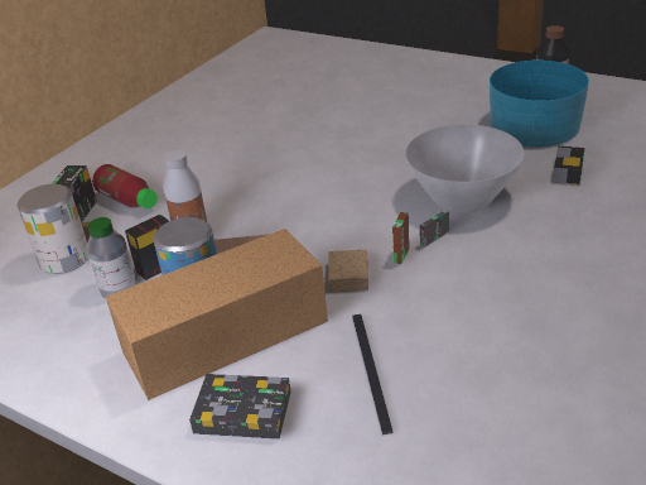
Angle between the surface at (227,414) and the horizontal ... 2°
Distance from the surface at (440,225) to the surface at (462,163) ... 167 mm
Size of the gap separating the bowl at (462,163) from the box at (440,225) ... 24 mm
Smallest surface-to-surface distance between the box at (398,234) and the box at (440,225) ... 17 mm
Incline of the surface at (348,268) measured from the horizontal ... 0°
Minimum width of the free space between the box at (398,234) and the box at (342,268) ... 36 mm
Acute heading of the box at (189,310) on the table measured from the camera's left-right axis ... 29°
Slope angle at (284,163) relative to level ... 0°
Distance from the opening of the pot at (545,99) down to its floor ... 82 mm
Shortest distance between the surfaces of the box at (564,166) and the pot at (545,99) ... 45 mm
